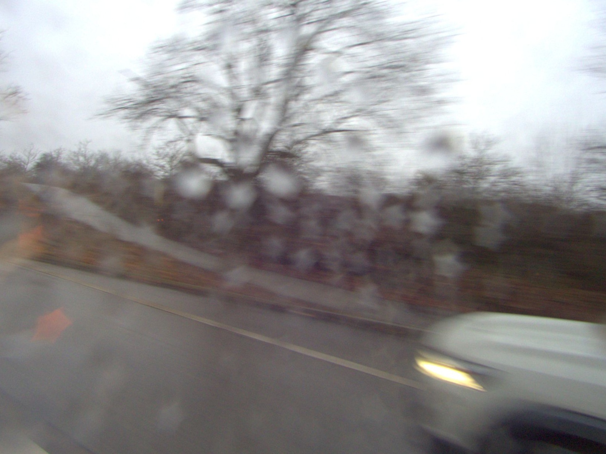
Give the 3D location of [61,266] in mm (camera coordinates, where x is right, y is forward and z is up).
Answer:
(-6632, 9909, -1050)

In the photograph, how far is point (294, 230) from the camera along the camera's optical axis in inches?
564

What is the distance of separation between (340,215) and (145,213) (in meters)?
8.54

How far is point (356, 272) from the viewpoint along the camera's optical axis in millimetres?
11552

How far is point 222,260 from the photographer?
1242 cm

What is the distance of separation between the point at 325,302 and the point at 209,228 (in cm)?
700

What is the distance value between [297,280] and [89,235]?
6609 millimetres

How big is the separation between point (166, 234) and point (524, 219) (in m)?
12.7

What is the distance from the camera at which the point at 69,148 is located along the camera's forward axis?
65.9ft

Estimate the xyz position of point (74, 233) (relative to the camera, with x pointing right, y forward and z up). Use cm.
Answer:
(-734, 1168, -22)

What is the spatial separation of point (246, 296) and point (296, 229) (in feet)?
14.3

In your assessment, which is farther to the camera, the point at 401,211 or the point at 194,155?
the point at 194,155

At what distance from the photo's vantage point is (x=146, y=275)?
9279 millimetres

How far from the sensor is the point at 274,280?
1041cm

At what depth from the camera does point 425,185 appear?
1381 cm

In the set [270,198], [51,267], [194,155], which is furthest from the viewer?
[270,198]

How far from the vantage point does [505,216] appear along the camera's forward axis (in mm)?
11907

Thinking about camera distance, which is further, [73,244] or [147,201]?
[147,201]

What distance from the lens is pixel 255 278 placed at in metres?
10.4

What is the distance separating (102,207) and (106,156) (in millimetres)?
16254

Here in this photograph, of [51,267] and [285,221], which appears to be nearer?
[51,267]

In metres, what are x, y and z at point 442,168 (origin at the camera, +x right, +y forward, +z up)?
(4.85, 13.29, 1.93)

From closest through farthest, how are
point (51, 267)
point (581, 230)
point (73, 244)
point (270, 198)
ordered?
point (51, 267) → point (73, 244) → point (581, 230) → point (270, 198)
